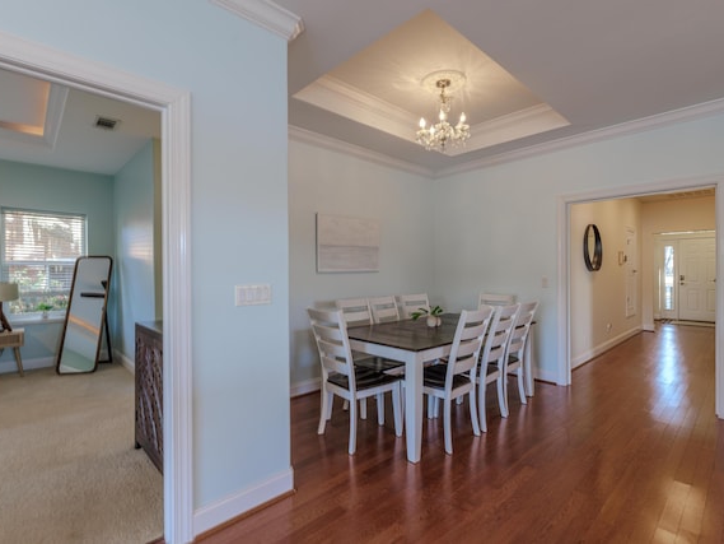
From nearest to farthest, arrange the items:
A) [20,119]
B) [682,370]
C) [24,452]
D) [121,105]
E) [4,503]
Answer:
[4,503], [24,452], [121,105], [20,119], [682,370]

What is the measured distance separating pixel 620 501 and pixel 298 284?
9.49 ft

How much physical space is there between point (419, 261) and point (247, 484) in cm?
352

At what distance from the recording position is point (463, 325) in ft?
8.31

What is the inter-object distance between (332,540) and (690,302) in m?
9.77

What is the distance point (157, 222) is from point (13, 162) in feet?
7.83

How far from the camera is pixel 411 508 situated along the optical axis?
77.1 inches

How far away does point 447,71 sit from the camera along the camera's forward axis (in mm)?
2913

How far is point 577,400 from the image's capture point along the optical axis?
352 centimetres

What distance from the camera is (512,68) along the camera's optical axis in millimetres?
2504

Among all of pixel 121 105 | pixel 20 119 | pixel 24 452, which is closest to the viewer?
pixel 24 452

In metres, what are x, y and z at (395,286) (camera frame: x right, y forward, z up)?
(0.42, 4.65, -0.17)

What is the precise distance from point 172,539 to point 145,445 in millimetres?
980

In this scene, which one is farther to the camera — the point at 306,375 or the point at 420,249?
the point at 420,249

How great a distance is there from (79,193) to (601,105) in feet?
19.6

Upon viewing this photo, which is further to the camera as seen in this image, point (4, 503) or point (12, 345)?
point (12, 345)

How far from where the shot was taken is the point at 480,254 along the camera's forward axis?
15.3ft

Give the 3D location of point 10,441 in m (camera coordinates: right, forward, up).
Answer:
(-2.56, 2.78, -1.23)

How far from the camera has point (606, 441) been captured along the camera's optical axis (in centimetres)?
269

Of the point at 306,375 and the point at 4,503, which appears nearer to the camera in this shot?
the point at 4,503

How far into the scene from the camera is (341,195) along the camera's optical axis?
407cm

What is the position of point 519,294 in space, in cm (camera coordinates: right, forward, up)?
(184, 432, -27)

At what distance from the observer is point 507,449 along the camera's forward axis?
2.59 metres
